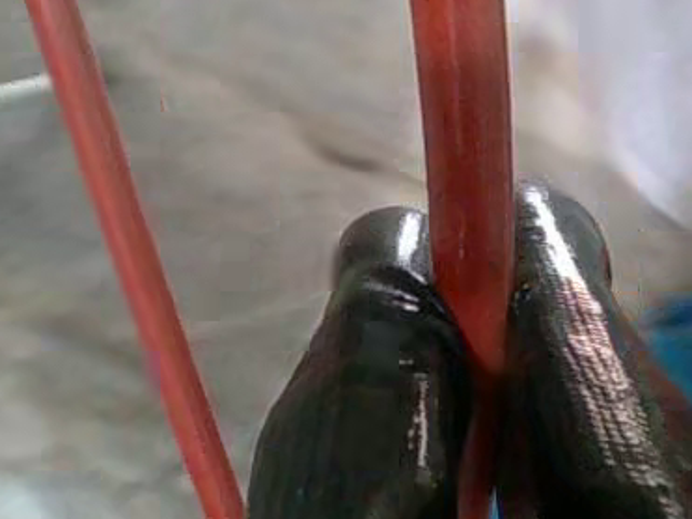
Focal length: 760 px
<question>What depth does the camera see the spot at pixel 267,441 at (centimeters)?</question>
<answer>~6.4 cm</answer>
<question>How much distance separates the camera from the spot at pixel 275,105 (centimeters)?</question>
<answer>~84.8 cm</answer>
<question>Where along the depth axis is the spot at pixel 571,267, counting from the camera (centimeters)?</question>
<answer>~7.0 cm</answer>
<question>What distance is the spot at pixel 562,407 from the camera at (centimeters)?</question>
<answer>~6.1 cm</answer>
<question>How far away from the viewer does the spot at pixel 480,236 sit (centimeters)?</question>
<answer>~7.1 cm</answer>
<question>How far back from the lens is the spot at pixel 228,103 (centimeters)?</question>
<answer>~84.3 cm</answer>
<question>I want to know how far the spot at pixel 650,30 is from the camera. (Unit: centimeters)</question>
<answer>~79.4 cm</answer>
